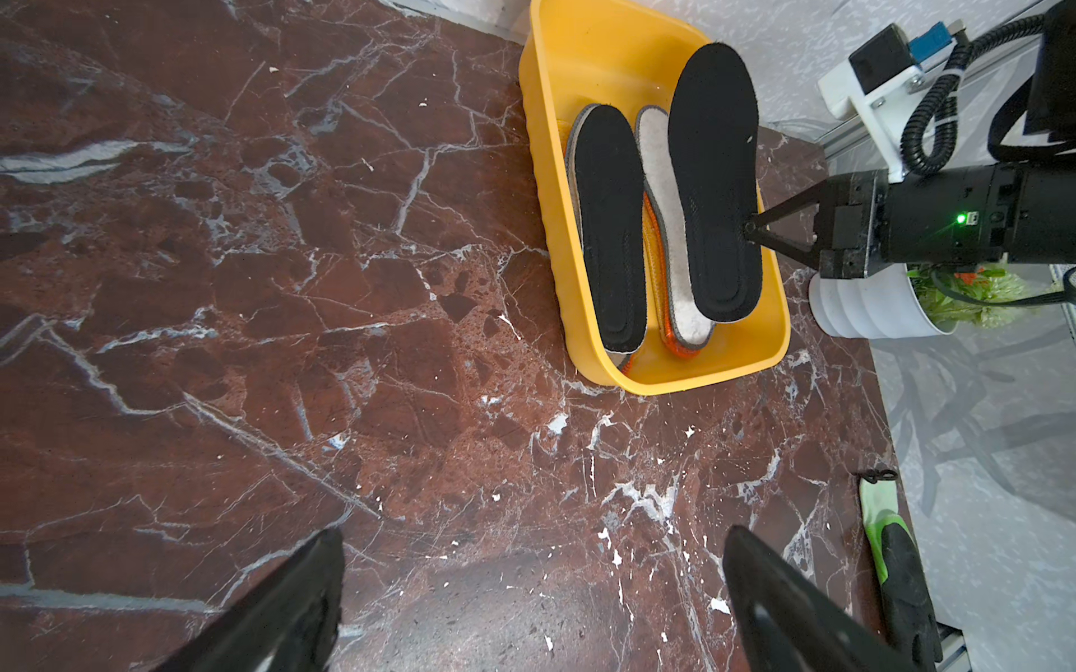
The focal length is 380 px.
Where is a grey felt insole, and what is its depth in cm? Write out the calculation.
Location: (671, 233)
Edge pixels: (644, 107), (698, 347)
Size in pixels = √((698 - 644)² + (347 - 107)²) = 246 px
Real size ≈ 25.7 cm
Distance from the camera = focal length × real size / size in pixels = 380 × 25.7 / 246 = 39.7 cm
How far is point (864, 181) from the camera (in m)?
0.24
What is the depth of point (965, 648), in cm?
53.8
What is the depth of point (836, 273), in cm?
26.7
